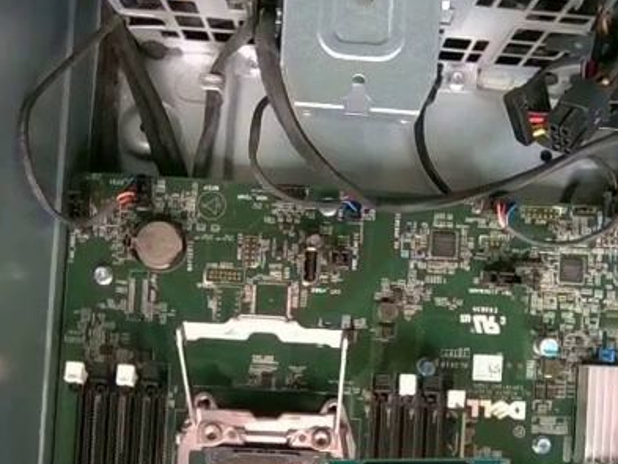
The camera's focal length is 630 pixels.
What is the distance between the green motherboard at 491,269 and point 481,38, measured point to point? In centimetres, please. Round it. Format: JSON
Answer: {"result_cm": 10}
what is distance of the cpu cover at 253,331 to the camera
In centimetres, please. Round it. Format: JSON
Answer: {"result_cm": 27}
Give me the depth of the green motherboard at 491,269. In centimetres, please. Round it. Format: JSON
Answer: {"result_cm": 27}
Checking: how far is point 393,342 from my camera right now? In centimetres, please. Round it. Format: JSON
Answer: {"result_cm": 27}
Could you estimate how far point 481,38 is from the camera? In centimetres, please. Round it. Format: JSON
Answer: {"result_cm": 26}
depth of point 65,112
In centimetres, please. Round it. Format: JSON
Answer: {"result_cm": 27}
the depth at point 353,409? In centimetres, please. Round it. Format: JSON
Answer: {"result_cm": 27}
